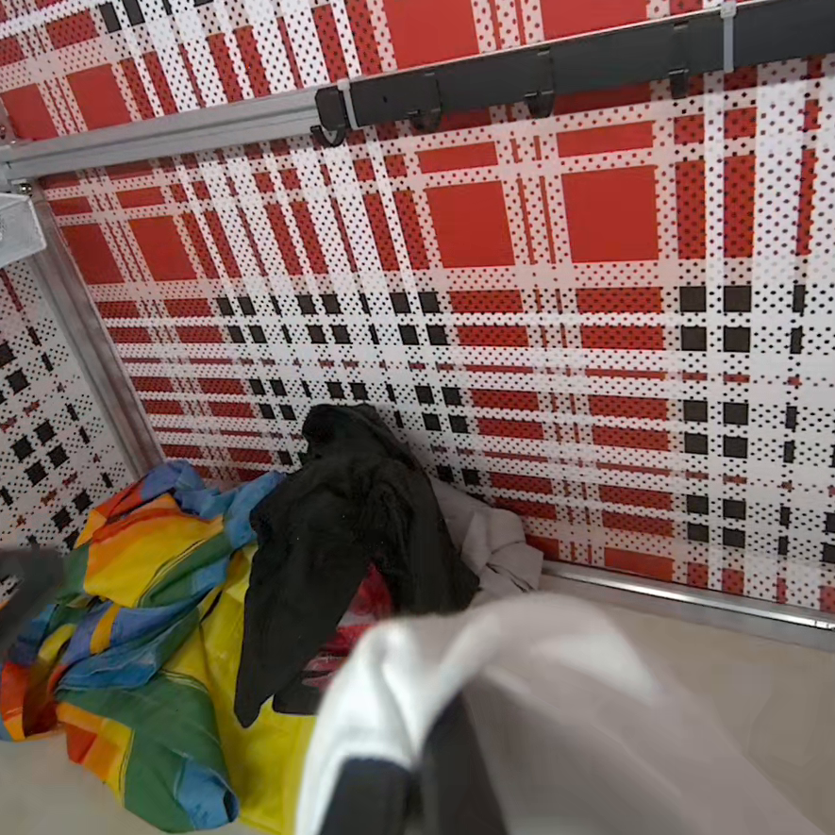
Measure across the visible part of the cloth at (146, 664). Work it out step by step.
Actual size ≈ 31.6 cm
Edges: (129, 809), (172, 462)
Size in the image = sqrt((172 - 129)^2 + (809 - 462)^2) = 350 px
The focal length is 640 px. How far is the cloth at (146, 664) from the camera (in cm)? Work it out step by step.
Depth = focal length * actual size / size in the image = 640 * 31.6 / 350 = 57.8 cm
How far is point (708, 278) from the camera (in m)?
0.476
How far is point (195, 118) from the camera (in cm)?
54.9
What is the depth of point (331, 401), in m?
0.713
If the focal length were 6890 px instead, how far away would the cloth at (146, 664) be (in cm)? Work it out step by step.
Depth = focal length * actual size / size in the image = 6890 * 31.6 / 350 = 622.1 cm
